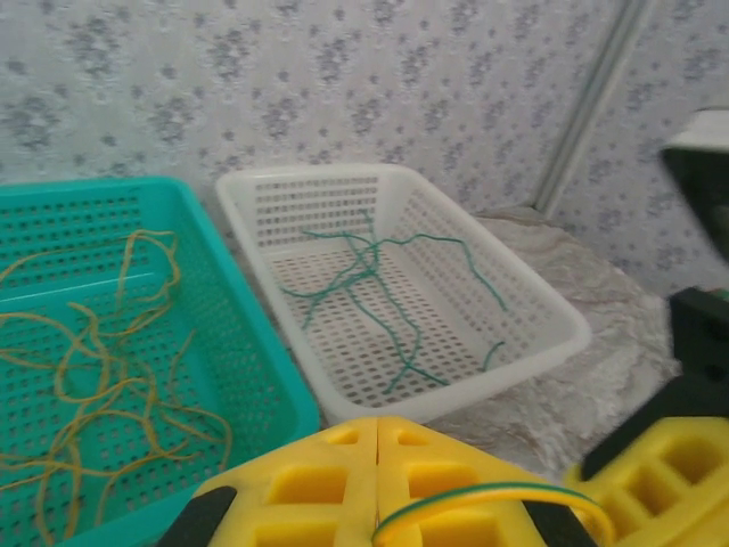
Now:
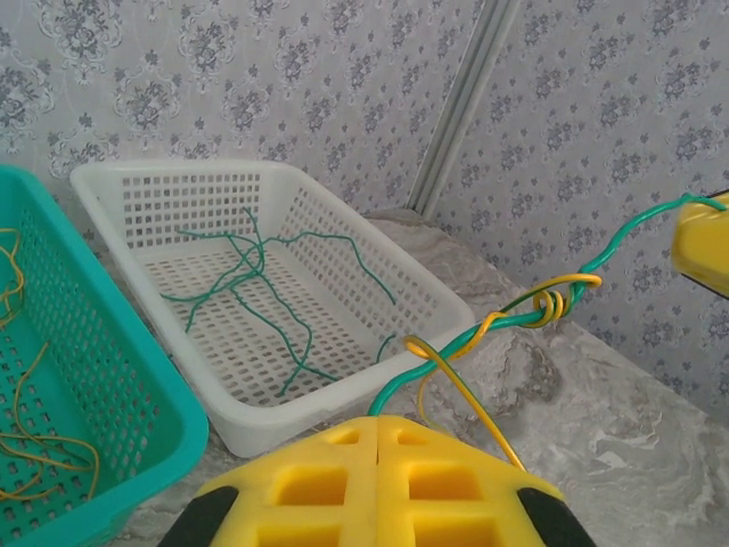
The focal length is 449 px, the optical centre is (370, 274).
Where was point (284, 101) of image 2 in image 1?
[402, 105]
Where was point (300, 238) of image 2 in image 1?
[413, 240]
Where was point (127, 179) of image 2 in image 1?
[260, 185]
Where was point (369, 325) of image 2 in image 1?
[478, 329]
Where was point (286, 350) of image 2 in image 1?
[395, 349]
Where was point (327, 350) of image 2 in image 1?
[434, 352]
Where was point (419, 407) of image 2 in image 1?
[527, 418]
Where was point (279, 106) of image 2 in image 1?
[397, 110]
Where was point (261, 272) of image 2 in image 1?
[375, 272]
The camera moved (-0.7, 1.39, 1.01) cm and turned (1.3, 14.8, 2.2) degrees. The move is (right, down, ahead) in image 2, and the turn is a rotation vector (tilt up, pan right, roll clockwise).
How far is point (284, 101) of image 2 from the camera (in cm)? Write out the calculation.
In image 1: (402, 105)
Lens distortion: small
Corrected for the turn = (402, 105) rotated by (-1.3, -14.8, -2.2) degrees = (279, 115)
Disparity in y = 115 − 101 = 14 px
Pixels from centre = 115 − 274 = -159 px
Depth = (focal length × move down − pixels from centre × move ahead) ÷ disparity = (449 × 1.39 − (-159) × 1.01) ÷ 14 = (624.11 − (-160.59)) ÷ 14 = 784.7 ÷ 14 = 56.1 cm
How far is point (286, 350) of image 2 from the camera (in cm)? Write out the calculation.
In image 1: (395, 349)
Lens distortion: small
Corrected for the turn = (395, 349) rotated by (-1.3, -14.8, -2.2) degrees = (281, 362)
Disparity in y = 362 − 350 = 12 px
Pixels from centre = 362 − 274 = 88 px
Depth = (focal length × move down − pixels from centre × move ahead) ÷ disparity = (449 × 1.39 − 88 × 1.01) ÷ 12 = (624.11 − 88.88) ÷ 12 = 535.23 ÷ 12 = 44.6 cm
